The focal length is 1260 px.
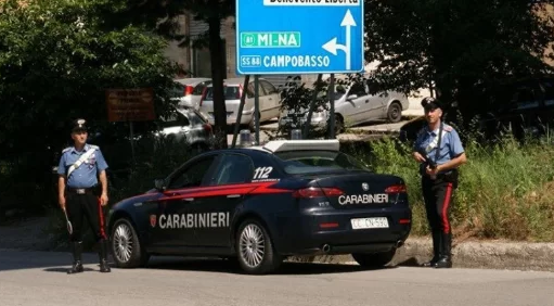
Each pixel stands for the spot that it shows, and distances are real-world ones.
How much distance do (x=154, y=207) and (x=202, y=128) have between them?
11.3 meters

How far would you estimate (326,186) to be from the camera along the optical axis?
13.1 meters

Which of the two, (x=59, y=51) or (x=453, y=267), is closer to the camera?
(x=453, y=267)

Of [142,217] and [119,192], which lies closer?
[142,217]

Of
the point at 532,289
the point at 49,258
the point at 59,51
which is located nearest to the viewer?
the point at 532,289

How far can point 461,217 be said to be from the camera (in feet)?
48.0

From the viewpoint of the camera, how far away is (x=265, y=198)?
13.4 m

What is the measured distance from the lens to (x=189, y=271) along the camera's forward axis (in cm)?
1486

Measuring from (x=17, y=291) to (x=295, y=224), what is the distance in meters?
2.94

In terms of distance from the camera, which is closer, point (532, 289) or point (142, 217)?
point (532, 289)

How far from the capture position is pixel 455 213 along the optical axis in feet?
48.2

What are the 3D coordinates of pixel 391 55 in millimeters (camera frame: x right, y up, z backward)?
(2059, 1739, -22646)

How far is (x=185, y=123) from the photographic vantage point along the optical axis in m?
26.6

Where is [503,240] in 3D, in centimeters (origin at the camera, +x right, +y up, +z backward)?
(248, -96, -1381)

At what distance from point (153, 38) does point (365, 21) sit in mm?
4147

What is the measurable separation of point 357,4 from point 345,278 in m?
5.63

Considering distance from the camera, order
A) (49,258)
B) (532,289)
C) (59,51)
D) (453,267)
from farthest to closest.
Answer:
(59,51) → (49,258) → (453,267) → (532,289)

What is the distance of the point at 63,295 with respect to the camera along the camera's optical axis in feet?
40.9

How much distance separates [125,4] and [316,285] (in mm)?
9378

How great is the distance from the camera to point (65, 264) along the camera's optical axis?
670 inches

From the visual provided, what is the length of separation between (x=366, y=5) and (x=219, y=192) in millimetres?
9170

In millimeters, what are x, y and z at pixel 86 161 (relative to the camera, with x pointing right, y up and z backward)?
(-2209, -94, -14676)

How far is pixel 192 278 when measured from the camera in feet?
45.4
